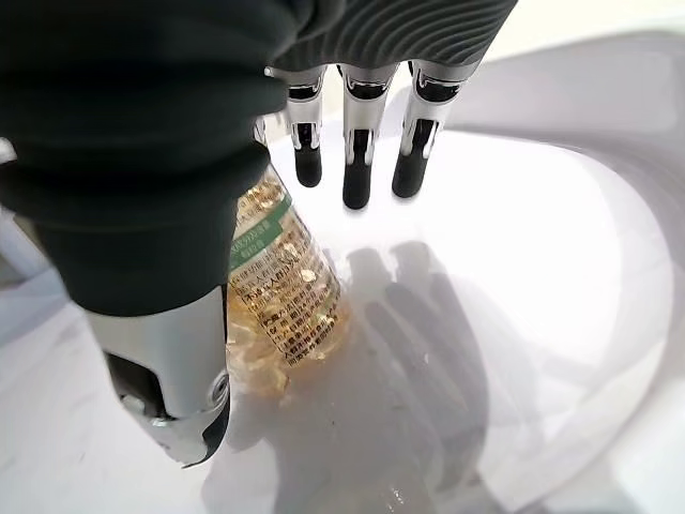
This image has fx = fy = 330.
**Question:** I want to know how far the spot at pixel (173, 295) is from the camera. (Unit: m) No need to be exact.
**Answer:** 0.06 m

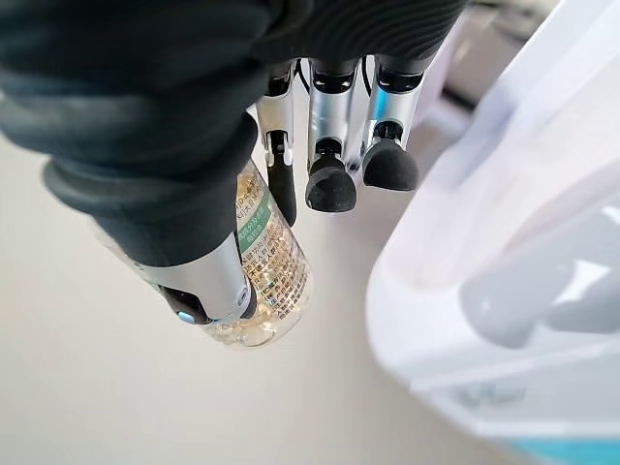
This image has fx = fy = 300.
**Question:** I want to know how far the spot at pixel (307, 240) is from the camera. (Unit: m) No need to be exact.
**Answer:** 0.66 m

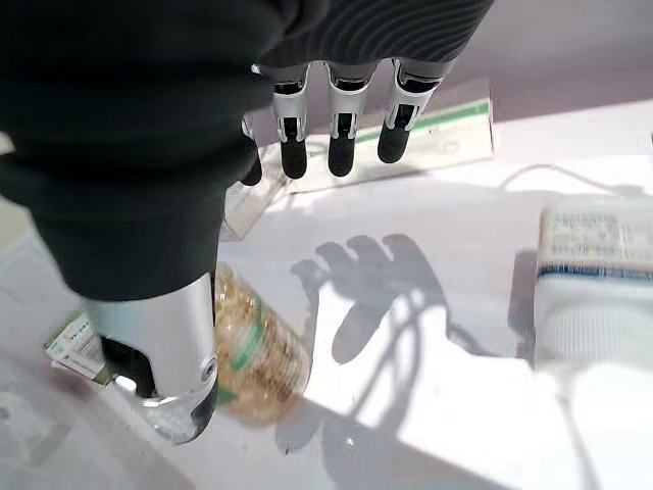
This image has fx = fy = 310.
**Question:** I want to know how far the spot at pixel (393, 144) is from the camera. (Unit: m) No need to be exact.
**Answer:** 0.13 m

